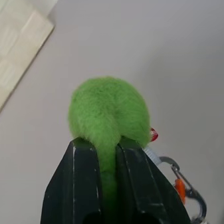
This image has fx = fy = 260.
In camera coordinates, the small fuzzy green ball at (108, 110) has a depth of 9.6 cm.
The vector from the surface at (125, 49) to the small fuzzy green ball at (108, 110) has a length of 17.3 cm.
From where the picture was taken, the surface at (45, 59) is about 34.1 cm away.
Checking the surface at (125, 49) against the surface at (7, 24), the one with less depth is the surface at (125, 49).
